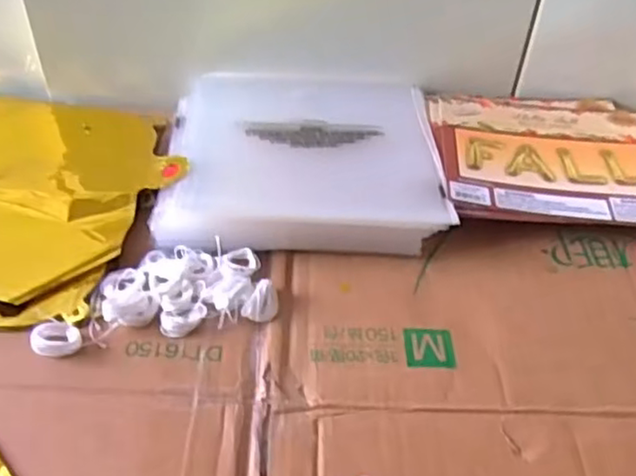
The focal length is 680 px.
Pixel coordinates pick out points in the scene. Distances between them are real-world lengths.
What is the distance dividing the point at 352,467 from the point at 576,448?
0.454ft

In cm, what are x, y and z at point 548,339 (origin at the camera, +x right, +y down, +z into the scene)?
(16.1, 7.1, 47.4)

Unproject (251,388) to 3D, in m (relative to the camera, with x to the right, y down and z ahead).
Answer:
(-0.043, 0.097, 0.439)

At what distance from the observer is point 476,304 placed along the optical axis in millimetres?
499

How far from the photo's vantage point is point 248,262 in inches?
20.31

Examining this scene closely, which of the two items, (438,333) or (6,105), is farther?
(6,105)

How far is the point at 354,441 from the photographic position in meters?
0.415

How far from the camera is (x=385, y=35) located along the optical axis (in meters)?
0.786

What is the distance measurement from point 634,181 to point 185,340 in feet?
1.292

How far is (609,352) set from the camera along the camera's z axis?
466 mm

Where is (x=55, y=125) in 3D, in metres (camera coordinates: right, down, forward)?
(-0.277, -0.119, 0.717)

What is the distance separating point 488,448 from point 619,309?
0.164m

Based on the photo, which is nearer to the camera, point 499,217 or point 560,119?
point 499,217

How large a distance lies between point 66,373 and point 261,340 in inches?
5.06

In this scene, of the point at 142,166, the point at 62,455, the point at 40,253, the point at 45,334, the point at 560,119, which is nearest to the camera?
the point at 62,455

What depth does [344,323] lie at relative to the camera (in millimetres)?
480

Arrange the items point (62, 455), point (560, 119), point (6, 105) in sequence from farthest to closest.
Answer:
point (6, 105), point (560, 119), point (62, 455)

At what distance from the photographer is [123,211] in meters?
0.539

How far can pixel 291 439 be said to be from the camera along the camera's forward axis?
0.414m

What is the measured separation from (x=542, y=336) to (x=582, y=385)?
0.044m

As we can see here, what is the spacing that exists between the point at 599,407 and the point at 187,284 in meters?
0.288

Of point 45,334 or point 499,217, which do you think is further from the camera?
point 499,217

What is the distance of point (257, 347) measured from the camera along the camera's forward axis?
46.4cm
